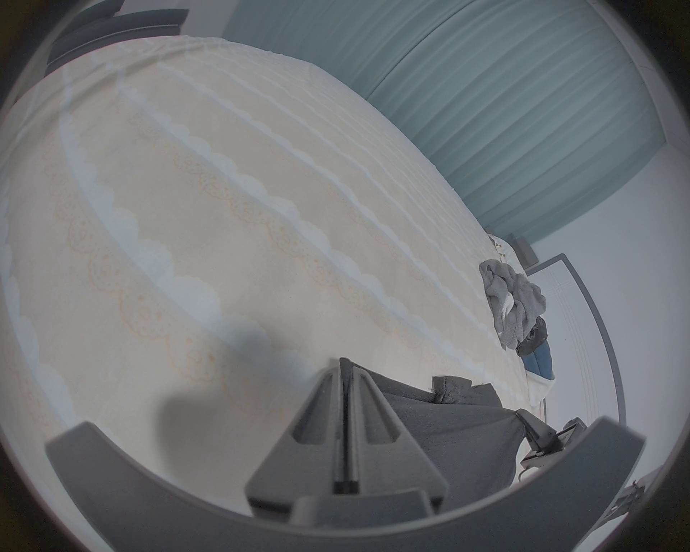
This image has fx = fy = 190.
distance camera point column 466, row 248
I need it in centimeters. 39.0
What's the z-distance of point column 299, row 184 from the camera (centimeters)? 14.1
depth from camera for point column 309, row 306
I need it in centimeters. 10.2
